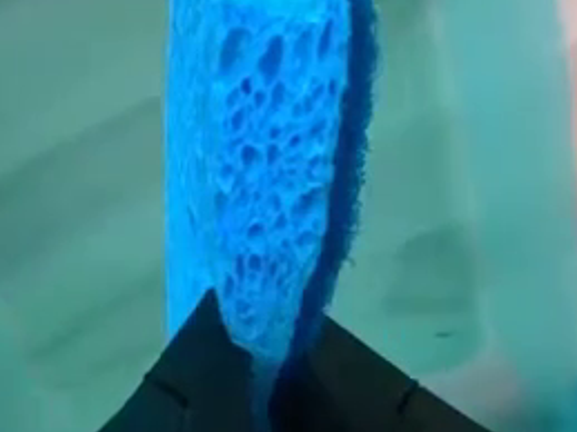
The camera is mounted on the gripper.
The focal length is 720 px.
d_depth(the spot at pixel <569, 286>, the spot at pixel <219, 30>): 21 cm
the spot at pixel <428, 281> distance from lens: 27 cm
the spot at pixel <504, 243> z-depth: 27 cm
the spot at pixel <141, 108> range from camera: 22 cm
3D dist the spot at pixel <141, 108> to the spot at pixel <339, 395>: 16 cm
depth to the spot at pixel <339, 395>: 7 cm
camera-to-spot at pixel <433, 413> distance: 7 cm
